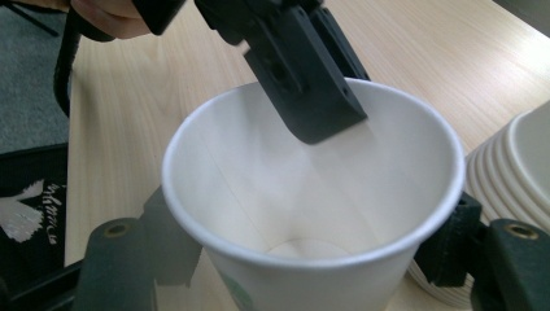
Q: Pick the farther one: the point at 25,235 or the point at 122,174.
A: the point at 25,235
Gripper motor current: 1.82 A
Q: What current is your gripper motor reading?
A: My gripper motor current reads 1.82 A.
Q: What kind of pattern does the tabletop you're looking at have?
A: Light wood grain
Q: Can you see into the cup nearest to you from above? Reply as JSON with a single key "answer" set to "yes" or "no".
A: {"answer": "yes"}
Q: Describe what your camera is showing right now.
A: A white paper cup sits between dark gripper fingers on a light wood table, with another black gripper-like tool reaching into it and a stack of white cups to the right.
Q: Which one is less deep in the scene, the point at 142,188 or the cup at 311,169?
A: the cup at 311,169
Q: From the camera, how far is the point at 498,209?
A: 12 centimeters
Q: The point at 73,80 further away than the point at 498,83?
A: no
